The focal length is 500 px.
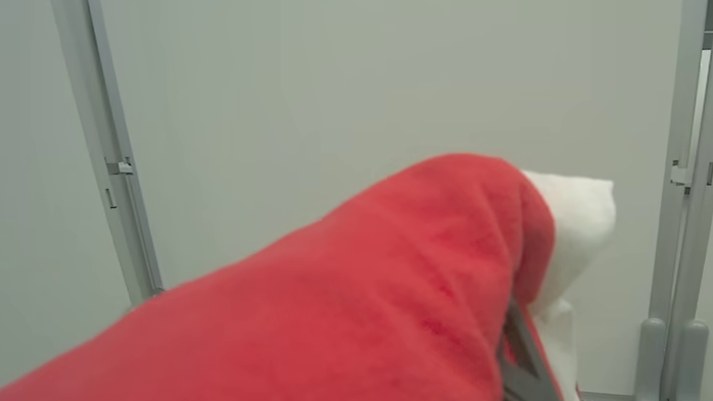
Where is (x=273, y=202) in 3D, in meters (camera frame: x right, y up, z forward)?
(-0.148, -0.006, 0.964)

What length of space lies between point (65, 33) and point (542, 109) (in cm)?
74.6

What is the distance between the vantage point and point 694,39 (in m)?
0.66

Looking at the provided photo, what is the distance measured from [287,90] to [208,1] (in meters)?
0.19

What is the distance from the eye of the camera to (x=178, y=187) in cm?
103.2

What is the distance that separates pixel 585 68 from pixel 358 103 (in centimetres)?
36.3

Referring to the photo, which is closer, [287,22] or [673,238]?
[673,238]

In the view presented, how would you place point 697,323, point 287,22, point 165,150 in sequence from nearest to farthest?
point 697,323, point 287,22, point 165,150

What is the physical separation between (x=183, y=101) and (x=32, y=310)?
1.427 ft

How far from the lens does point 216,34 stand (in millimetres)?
927

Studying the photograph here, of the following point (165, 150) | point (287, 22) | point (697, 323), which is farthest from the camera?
point (165, 150)

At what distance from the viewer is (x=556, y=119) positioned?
0.75 m

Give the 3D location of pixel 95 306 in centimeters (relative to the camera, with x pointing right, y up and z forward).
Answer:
(-44.1, -18.5, 92.8)

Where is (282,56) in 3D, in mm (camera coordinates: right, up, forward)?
(-117, 234, 892)

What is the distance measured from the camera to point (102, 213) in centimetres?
93.9

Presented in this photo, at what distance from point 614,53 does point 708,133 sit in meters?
0.18

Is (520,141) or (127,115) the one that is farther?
(127,115)

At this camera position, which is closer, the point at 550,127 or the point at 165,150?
the point at 550,127

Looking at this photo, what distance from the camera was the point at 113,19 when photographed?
0.99 meters

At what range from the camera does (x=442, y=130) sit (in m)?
0.82

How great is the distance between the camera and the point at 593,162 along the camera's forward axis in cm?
73.6

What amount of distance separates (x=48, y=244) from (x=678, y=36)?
1.01m

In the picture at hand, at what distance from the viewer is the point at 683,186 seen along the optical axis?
69.4 cm
